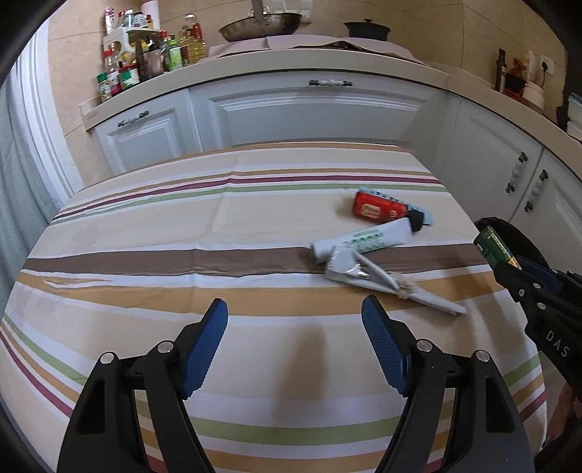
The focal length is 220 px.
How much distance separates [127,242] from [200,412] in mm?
201

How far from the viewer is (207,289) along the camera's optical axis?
164 millimetres

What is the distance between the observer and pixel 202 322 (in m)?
0.090

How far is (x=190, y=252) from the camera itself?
192 millimetres

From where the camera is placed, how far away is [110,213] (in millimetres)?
253

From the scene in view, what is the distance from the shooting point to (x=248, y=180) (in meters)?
0.274

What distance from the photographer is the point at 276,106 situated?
1.782 ft

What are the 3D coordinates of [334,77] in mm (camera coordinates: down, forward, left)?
(-460, 483, -112)

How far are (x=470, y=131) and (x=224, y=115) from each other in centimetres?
74.6

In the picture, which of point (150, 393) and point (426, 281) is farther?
point (426, 281)

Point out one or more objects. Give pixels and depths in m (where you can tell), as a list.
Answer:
- striped tablecloth [181, 233]: 0.211 m
- red bottle [378, 209]: 0.198 m
- pan [260, 26]
- black pot [367, 28]
- white tube [363, 239]: 0.175 m
- crumpled grey wrapper [382, 278]: 0.150 m

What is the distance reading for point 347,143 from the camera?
1.158ft

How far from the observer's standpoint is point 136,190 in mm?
287

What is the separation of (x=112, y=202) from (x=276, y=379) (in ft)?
1.199

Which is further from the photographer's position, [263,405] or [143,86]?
[143,86]

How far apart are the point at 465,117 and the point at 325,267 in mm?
712

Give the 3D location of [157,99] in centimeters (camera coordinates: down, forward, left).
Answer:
(-42.1, 45.3, 39.5)

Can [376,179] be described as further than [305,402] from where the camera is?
Yes
